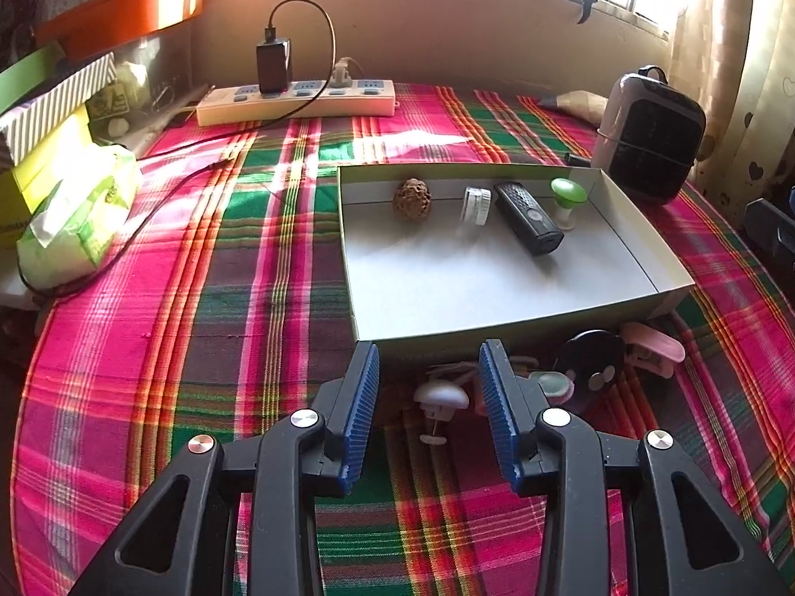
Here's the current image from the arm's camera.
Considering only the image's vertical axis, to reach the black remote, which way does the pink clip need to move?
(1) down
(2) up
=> 2
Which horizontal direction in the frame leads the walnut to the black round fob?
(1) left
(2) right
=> 2
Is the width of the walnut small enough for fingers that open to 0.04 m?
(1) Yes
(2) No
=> 1
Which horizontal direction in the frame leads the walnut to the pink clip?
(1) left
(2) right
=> 2
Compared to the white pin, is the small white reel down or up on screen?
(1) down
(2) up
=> 2
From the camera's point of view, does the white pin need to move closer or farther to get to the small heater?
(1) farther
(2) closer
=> 1
